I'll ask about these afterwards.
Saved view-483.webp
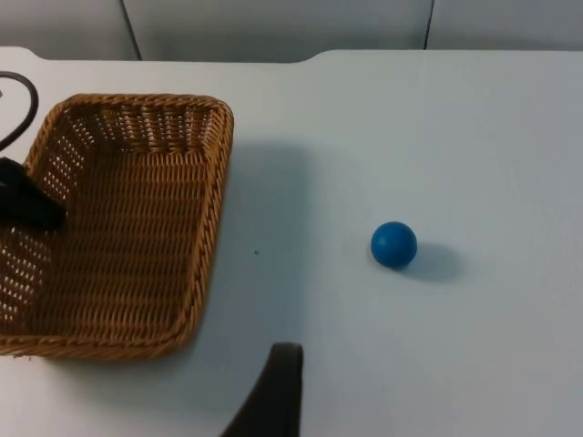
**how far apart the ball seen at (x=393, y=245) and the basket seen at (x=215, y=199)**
They're about 16.6cm apart.

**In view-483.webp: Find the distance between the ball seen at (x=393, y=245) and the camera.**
About 50.0cm from the camera.

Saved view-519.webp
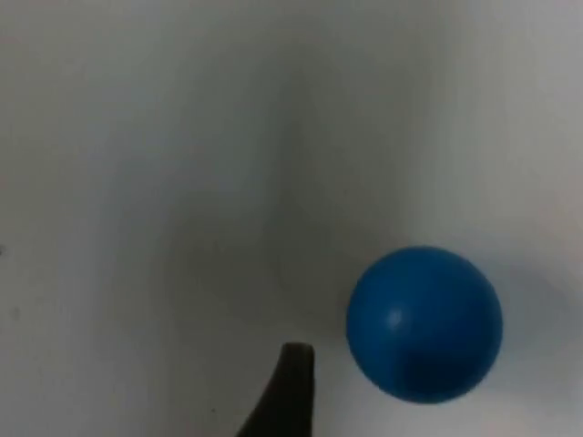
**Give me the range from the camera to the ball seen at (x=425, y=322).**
14.9cm from the camera.

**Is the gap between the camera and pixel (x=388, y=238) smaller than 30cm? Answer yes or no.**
yes

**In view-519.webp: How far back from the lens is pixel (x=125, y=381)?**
Close to 18.8cm.

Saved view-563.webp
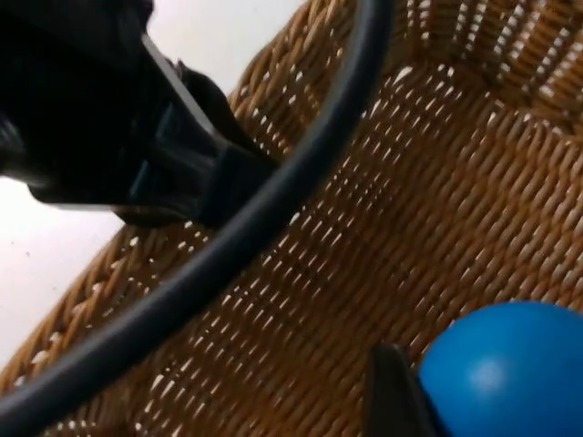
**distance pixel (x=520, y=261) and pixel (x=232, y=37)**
My estimate is 25.0cm.

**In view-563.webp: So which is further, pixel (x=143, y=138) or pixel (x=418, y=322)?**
Pixel (x=418, y=322), by depth.

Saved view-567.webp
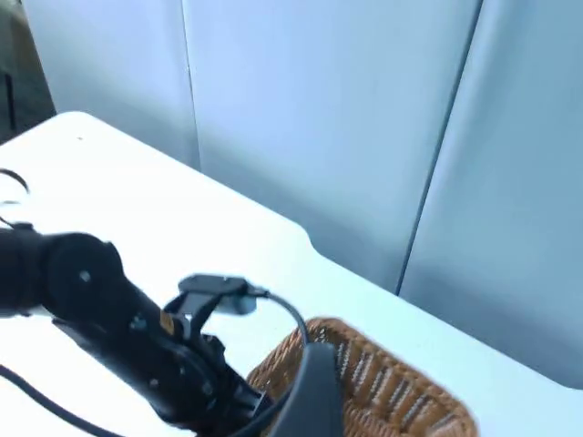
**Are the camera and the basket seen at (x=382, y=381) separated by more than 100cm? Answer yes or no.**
no

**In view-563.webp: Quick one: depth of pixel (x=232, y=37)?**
The depth is 40.1cm.

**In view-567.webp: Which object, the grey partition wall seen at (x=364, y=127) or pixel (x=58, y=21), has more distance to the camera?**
It's pixel (x=58, y=21).

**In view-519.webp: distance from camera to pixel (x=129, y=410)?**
About 18.9cm from the camera.

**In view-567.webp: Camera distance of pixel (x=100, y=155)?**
Around 85.6cm.

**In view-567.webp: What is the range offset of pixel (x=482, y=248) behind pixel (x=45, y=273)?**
33.9cm.

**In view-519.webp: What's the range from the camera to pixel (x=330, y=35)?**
17.7cm from the camera.

